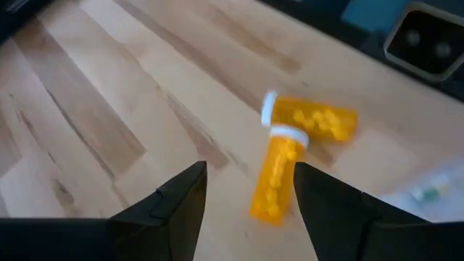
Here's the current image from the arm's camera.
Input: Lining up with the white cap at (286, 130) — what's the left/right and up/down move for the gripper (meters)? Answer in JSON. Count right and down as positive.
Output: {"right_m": 0.025, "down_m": -0.003}
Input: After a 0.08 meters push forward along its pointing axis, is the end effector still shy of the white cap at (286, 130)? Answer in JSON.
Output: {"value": false}
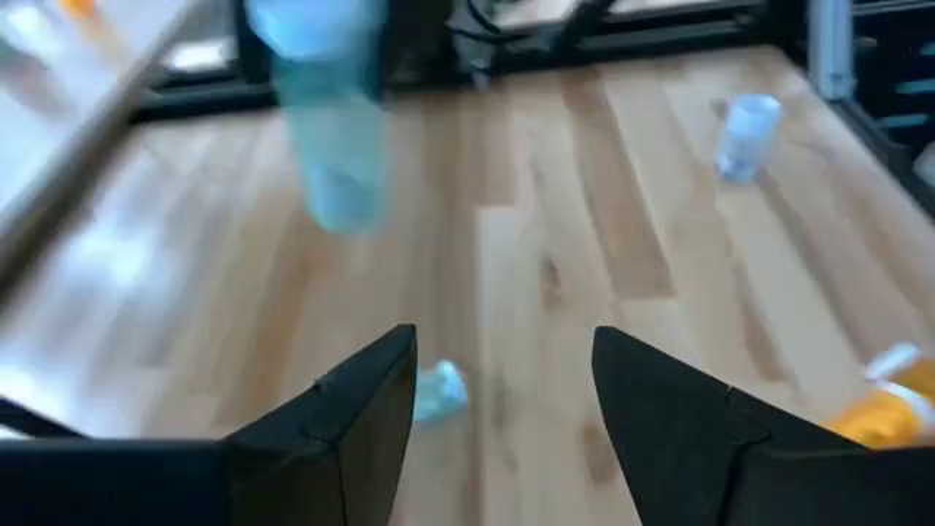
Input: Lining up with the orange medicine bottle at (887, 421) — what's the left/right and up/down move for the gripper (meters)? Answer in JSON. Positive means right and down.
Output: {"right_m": 0.198, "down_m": 0.097}
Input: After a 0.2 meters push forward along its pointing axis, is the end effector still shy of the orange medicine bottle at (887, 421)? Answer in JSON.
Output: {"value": false}
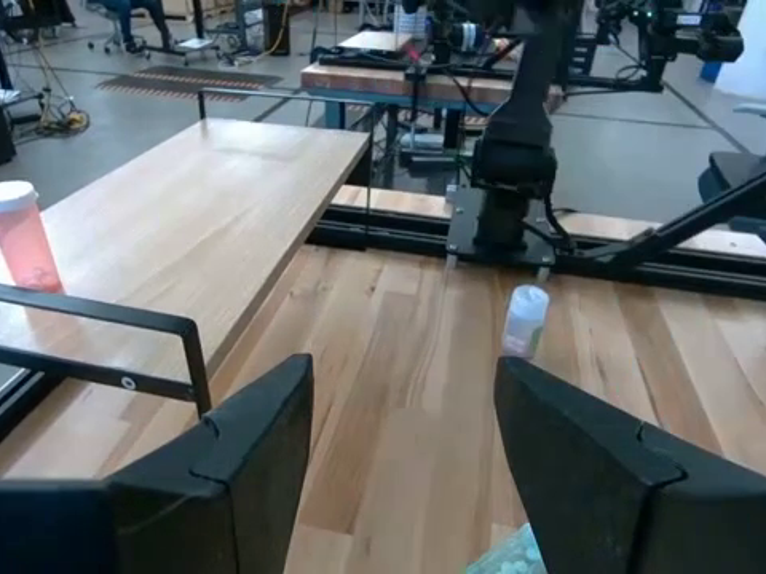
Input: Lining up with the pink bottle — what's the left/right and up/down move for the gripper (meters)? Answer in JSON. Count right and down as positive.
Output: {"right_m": -0.193, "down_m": -0.010}
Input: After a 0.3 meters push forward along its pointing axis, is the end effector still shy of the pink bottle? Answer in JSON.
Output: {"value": false}
